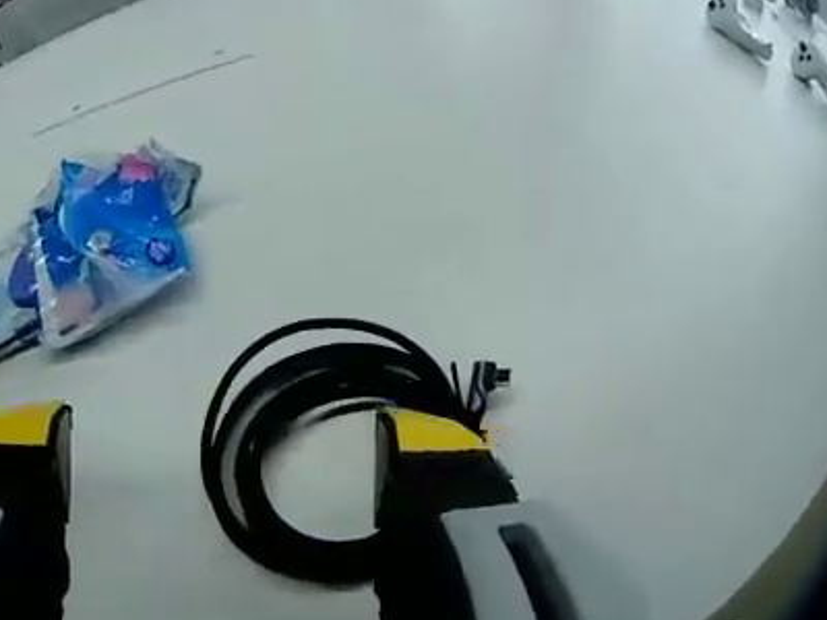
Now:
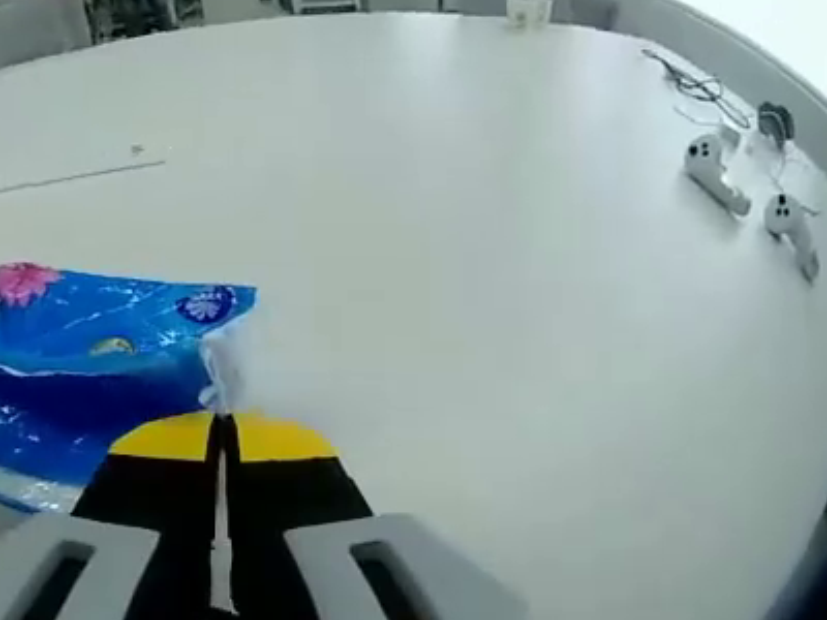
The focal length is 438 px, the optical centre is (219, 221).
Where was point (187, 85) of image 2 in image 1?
[248, 6]
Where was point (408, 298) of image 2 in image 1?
[471, 114]
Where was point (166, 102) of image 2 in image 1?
[233, 20]
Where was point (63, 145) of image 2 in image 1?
[147, 67]
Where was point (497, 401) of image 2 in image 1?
[561, 177]
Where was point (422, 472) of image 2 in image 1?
[511, 227]
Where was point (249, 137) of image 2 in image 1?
[314, 30]
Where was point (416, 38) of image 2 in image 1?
out of view
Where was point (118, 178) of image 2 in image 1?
[207, 76]
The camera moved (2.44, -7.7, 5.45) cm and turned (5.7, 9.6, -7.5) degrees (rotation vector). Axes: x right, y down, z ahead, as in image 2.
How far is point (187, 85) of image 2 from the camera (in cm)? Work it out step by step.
Match in image 1: (248, 6)
Lens distortion: too large to triangulate
Depth by eye ~ 60.2 cm
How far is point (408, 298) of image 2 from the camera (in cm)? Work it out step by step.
Match in image 1: (471, 114)
Lens distortion: too large to triangulate
Depth by eye ~ 25.4 cm
